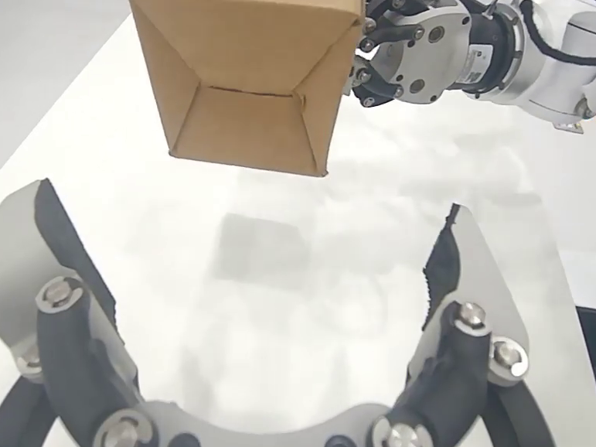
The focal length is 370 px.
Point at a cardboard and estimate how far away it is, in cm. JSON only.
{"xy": [247, 19], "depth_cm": 12.6}
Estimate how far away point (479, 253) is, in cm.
10.0
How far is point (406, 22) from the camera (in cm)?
24.4
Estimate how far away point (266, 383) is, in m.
0.282
